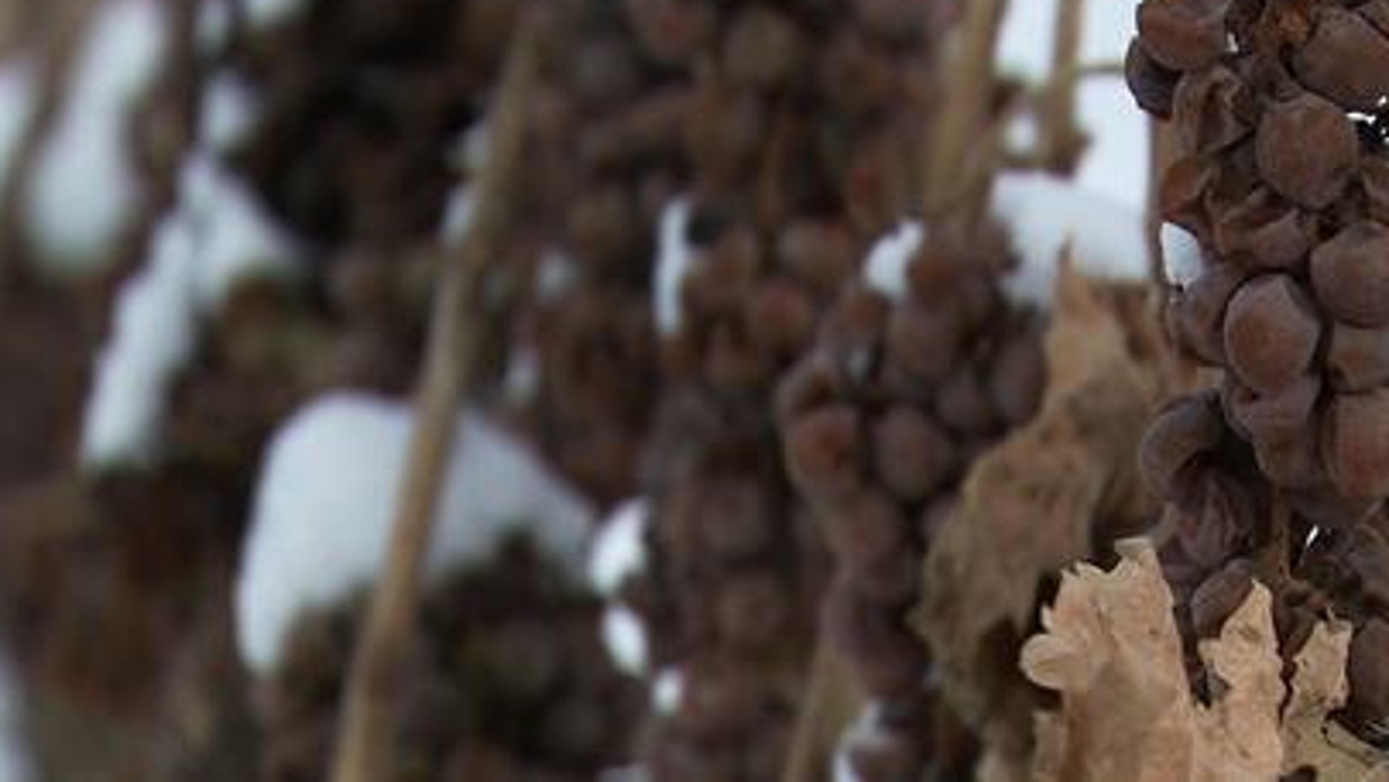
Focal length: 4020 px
What distance is the spot at pixel [1376, 197] from the camera at?
Approx. 48.0 cm.
Hey, which is nearer the camera, the curled dry leaf at [1040, 505] or the dried grape cluster at [1335, 282]?
The dried grape cluster.
Can you see whether the spot at pixel [1359, 313] or the spot at pixel [310, 344] is farther from the camera?
The spot at pixel [310, 344].
Find the distance between the curled dry leaf at [1040, 505] and the dried grape cluster at [1335, 282].
Approx. 11.4 cm.
Tell me how far it is between the spot at pixel [1376, 197] and the spot at pixel [1359, 313].
Approx. 1.4 cm.
Taking depth into account, what's the distance between the spot at pixel [372, 413] and the spot at pixel [310, 344]?
Approx. 3.5 cm.
depth from camera for the spot at pixel [372, 413]
Approx. 80.0 cm.
